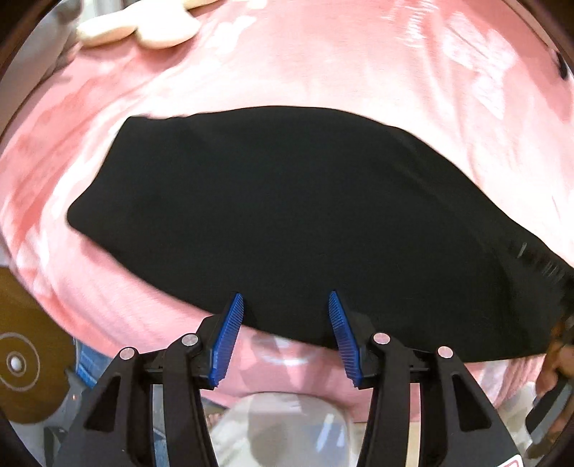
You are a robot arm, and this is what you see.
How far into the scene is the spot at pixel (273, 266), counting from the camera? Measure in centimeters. Approximately 14.8 centimeters.
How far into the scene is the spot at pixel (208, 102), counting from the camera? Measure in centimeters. Approximately 30.3 centimeters.
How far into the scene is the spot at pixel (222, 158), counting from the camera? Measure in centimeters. Approximately 17.8 centimeters.
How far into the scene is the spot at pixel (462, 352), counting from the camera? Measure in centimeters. Approximately 12.1 centimeters.
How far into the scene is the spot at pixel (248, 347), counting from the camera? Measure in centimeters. Approximately 14.0 centimeters.
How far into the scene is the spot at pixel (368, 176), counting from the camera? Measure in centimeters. Approximately 17.6 centimeters.
